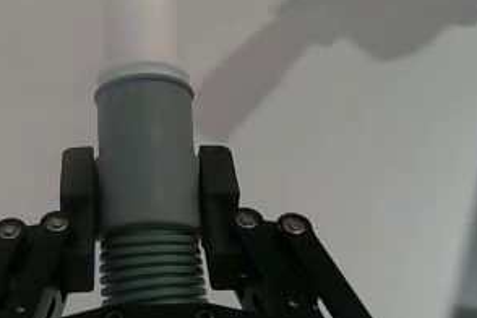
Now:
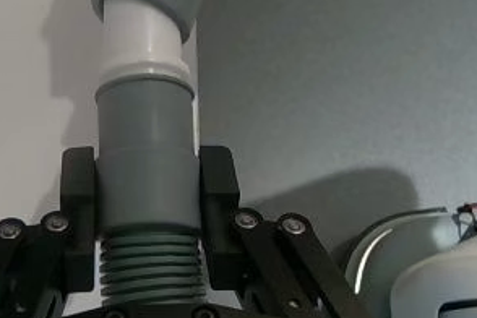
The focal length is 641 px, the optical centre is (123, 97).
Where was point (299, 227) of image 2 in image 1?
on the gripper
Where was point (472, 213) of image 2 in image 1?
out of view
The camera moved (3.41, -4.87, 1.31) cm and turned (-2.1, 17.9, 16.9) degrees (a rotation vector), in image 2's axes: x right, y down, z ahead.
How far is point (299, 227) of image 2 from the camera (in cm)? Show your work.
In image 1: it moves with the camera, so can't triangulate
Estimated depth: about 15.3 cm
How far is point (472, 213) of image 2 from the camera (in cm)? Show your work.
In image 1: out of view, so can't triangulate
Estimated depth: about 85.2 cm
